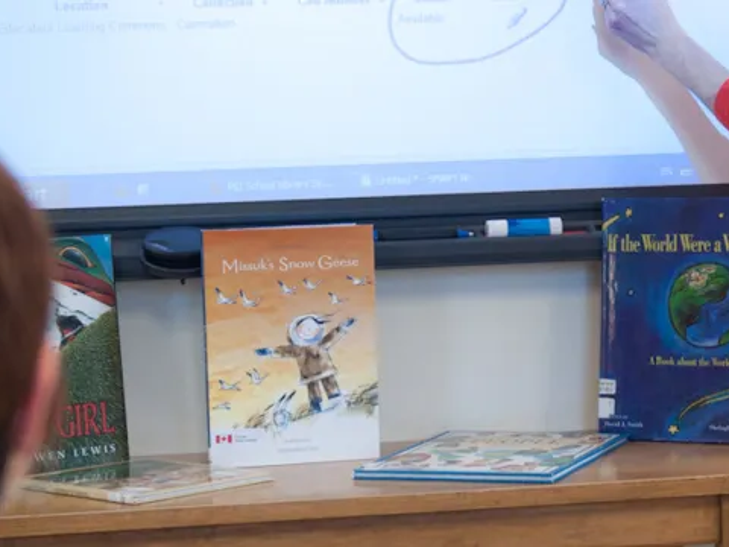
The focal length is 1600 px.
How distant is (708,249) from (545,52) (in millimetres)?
378

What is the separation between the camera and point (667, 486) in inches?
81.1

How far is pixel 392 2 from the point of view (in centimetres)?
235

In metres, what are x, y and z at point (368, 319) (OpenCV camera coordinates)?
(0.01, 0.07, 2.31)

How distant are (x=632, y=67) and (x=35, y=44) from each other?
0.86m

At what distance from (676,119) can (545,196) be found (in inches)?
9.0

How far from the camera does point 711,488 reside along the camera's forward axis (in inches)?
81.1

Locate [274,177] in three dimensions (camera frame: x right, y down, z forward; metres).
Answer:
(-0.13, -0.14, 2.38)

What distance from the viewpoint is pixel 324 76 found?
7.76ft

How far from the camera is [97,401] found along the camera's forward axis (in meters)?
2.37

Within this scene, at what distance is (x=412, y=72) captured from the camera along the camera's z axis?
2.36 m

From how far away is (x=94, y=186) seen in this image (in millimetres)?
2398

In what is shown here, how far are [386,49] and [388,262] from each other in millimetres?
310

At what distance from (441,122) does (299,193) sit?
231 mm

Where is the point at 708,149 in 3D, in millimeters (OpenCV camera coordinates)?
(513, -186, 2353)

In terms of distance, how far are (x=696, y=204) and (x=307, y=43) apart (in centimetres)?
61

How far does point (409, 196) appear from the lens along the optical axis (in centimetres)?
237

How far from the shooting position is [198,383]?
2.44 meters
